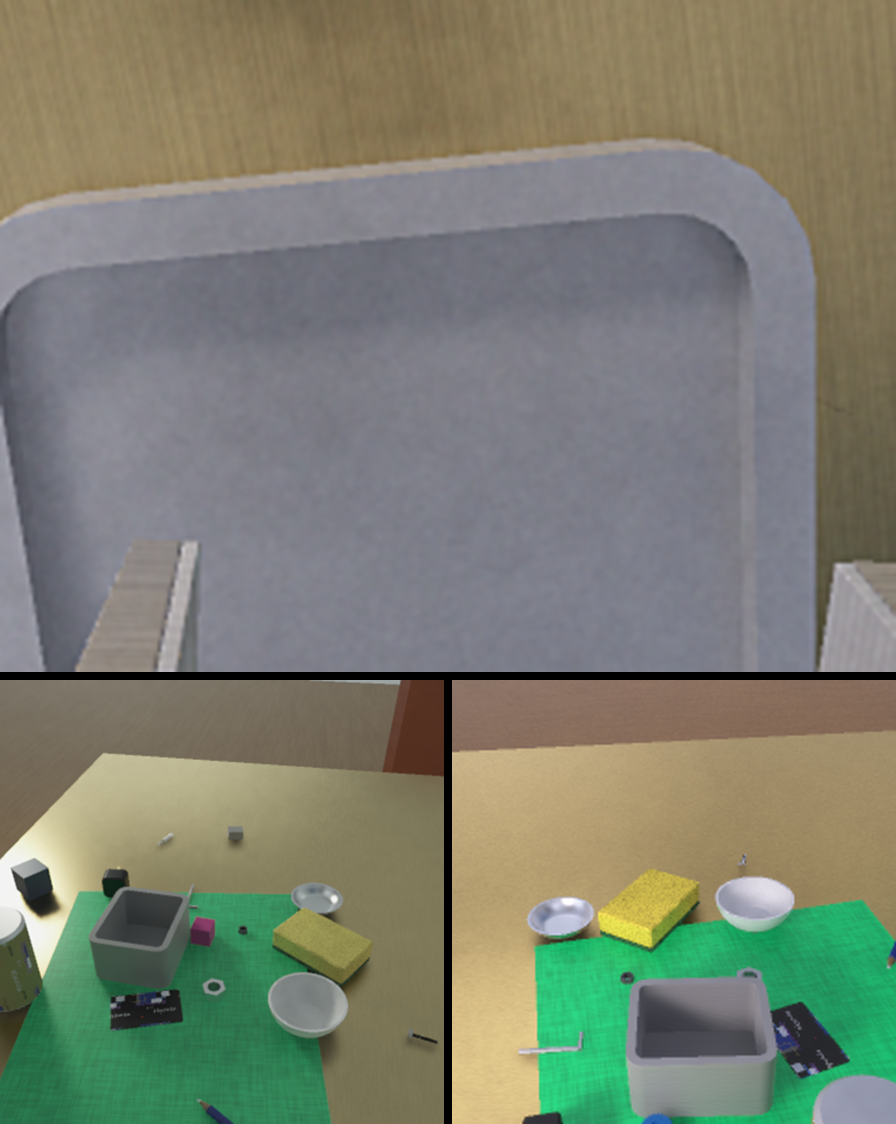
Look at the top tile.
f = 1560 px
Relative to the camera, point column 4, row 554 sits at a depth of 203 millimeters.
The range from the camera to the tray at column 409, row 532 is 215 millimeters.
Going straight from point column 492, row 163 to the tray at column 409, row 532 covers 53 millimeters.
